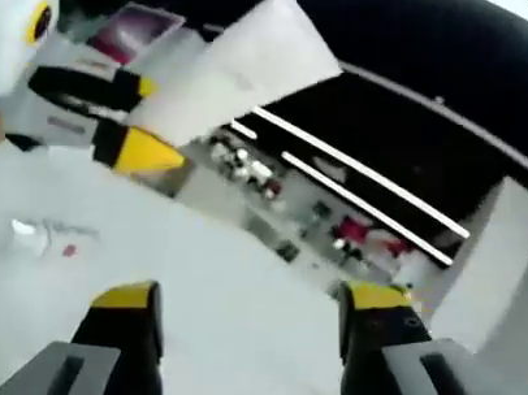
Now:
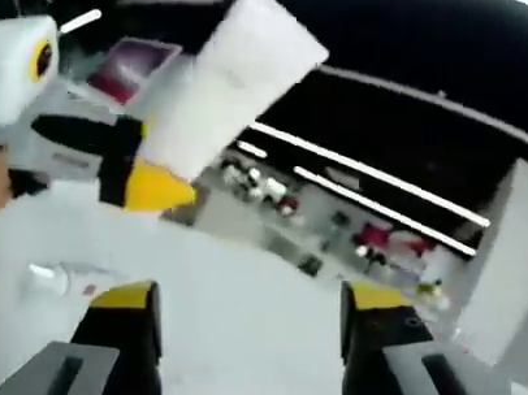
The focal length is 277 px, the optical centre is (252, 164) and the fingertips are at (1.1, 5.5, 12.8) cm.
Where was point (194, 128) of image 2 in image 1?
[189, 109]
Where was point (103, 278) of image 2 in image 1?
[82, 238]
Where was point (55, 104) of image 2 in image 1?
[54, 56]
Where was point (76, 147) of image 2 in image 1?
[72, 109]
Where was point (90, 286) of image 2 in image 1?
[70, 246]
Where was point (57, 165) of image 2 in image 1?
[53, 129]
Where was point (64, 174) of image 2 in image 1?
[60, 139]
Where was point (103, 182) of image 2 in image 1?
[97, 145]
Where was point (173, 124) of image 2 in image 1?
[170, 101]
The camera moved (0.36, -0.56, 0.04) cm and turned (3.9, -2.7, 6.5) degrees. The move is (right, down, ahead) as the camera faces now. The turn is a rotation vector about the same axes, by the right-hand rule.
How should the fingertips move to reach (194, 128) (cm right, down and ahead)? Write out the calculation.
In image 1: (189, 109)
Lens distortion: small
Corrected for the turn = (189, 109) rotated by (-3.9, 2.7, -6.5) degrees = (199, 135)
Disparity in y = 135 - 128 = 7 px, too small to triangulate
Estimated depth ≈ 16.8 cm
Right of the camera = (x - centre x) * depth / focal length = (194 - 252) * 16.8 / 277 = -3.5 cm
Down from the camera = (y - centre y) * depth / focal length = (128 - 164) * 16.8 / 277 = -2.2 cm
From the fingertips = (right, down, depth) - fingertips = (-3.5, -2.2, 16.8) - (1.1, 5.5, 12.8) = (-4.6, -7.7, 4.0) cm
Would closing now pinch that exact spot? no
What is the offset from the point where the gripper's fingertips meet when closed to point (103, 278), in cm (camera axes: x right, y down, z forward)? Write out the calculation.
In image 1: (82, 238)
Lens distortion: too large to triangulate
Estimated depth ≈ 24.6 cm
Right of the camera ≈ -15.8 cm
Down from the camera ≈ 12.2 cm
From the fingertips = (right, down, depth) - fingertips = (-15.8, 12.2, 24.6) - (1.1, 5.5, 12.8) = (-16.9, 6.7, 11.8) cm
Would closing now pinch that exact spot? no
